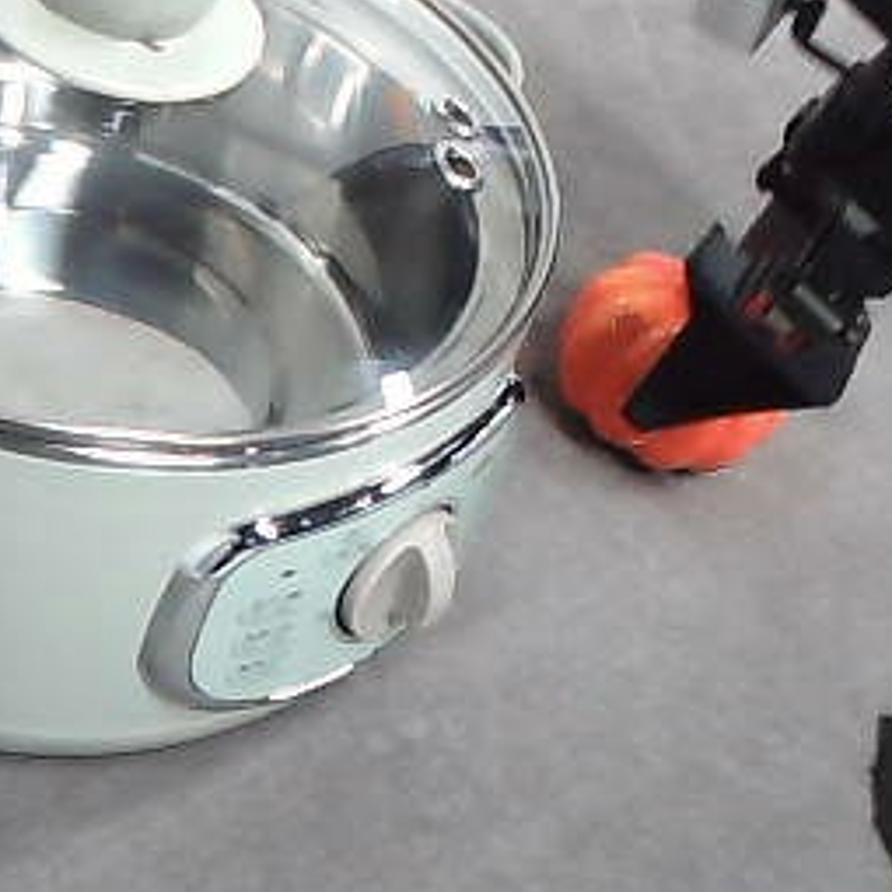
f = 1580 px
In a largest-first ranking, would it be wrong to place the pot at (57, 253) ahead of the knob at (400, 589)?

no

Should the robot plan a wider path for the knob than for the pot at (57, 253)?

no

